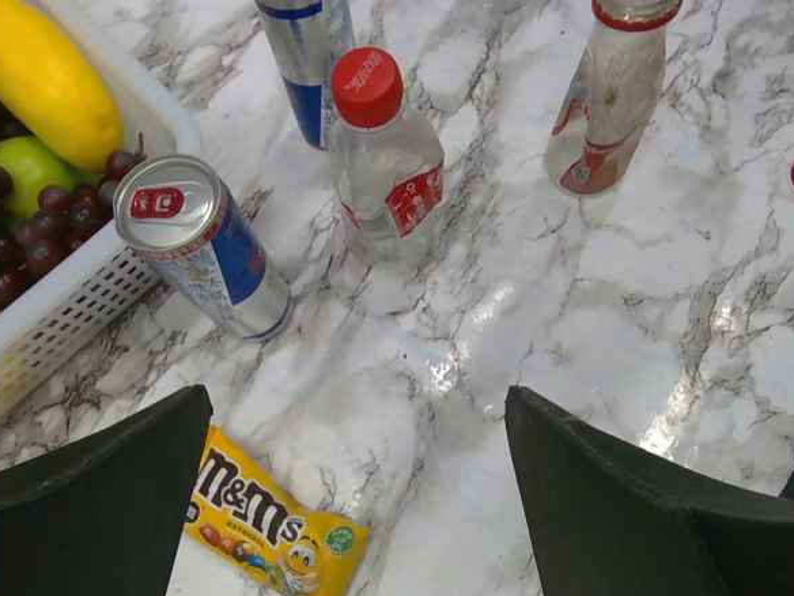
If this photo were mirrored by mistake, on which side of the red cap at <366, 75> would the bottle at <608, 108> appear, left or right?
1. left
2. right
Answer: 1
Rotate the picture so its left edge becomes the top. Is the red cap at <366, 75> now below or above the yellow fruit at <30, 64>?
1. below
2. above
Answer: 1
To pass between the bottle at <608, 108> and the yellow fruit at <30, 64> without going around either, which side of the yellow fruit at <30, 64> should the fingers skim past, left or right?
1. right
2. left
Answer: 1
